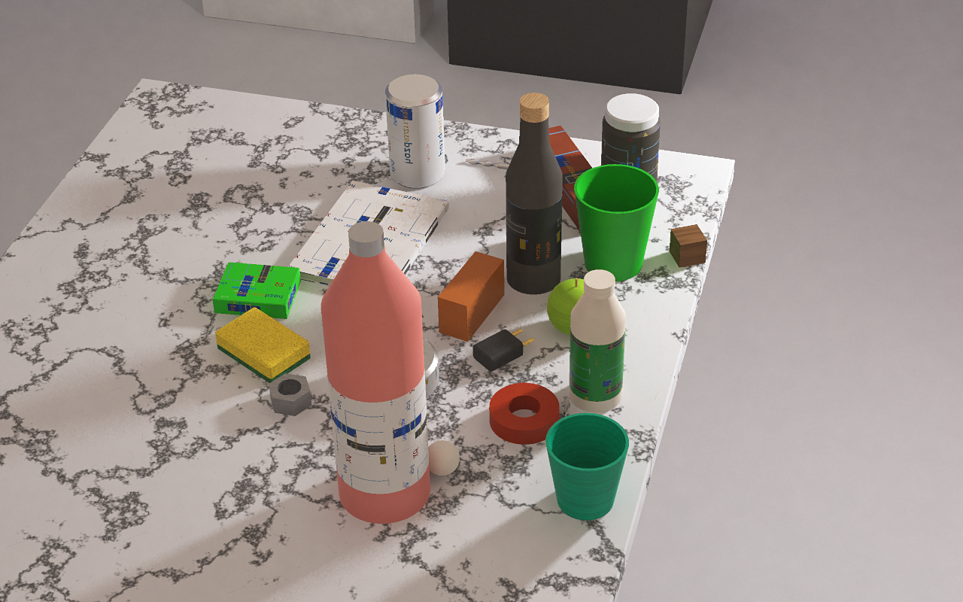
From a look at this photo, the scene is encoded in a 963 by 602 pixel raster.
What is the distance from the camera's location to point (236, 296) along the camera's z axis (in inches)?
73.44

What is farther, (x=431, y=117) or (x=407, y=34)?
(x=407, y=34)

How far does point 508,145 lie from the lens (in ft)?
6.944

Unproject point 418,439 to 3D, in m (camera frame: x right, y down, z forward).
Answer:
(-0.058, 0.127, 1.589)

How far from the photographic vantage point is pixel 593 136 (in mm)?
3724

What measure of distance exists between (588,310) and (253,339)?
1.197 feet

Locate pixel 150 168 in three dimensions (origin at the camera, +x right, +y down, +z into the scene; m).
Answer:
(-0.400, -0.159, 2.090)

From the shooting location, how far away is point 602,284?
65.52 inches

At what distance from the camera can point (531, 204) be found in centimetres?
181.5

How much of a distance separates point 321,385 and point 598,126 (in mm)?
2069

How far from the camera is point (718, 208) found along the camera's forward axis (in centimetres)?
200.9

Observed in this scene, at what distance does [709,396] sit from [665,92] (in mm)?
998

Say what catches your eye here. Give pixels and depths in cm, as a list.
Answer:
- block (471,296): 181.5 cm

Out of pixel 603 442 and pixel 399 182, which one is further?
pixel 399 182

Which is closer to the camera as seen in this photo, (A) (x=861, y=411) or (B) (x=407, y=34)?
(A) (x=861, y=411)

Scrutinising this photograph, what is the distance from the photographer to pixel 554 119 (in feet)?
12.398

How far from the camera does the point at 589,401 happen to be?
1737 millimetres

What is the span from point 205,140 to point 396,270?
71.8 cm
